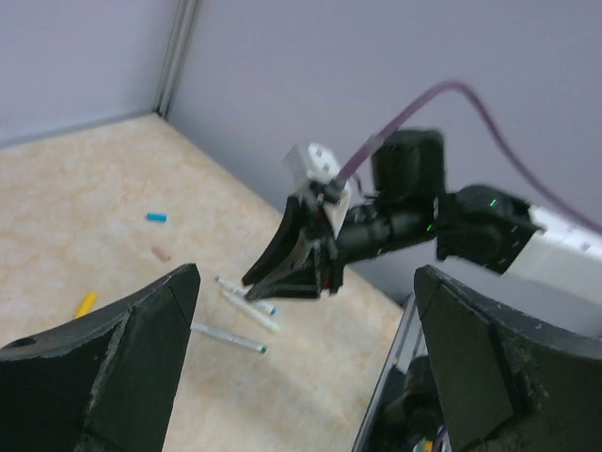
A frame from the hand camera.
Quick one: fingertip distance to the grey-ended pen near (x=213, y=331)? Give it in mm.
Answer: Around 423 mm to the grey-ended pen near (x=213, y=331).
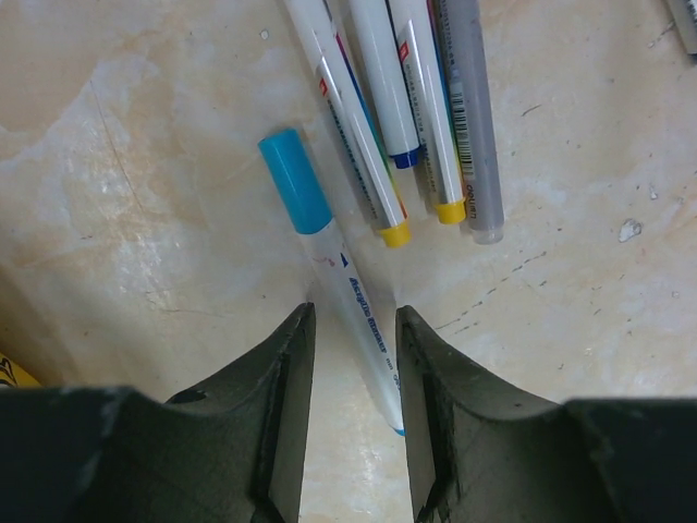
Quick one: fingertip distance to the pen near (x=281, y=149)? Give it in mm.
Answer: Around 62 mm to the pen near (x=281, y=149).
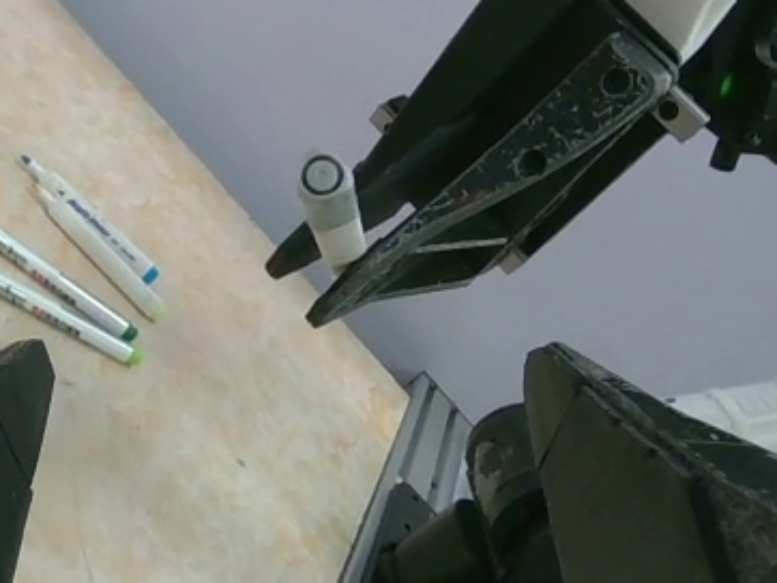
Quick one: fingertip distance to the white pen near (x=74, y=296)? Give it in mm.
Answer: Around 328 mm to the white pen near (x=74, y=296).
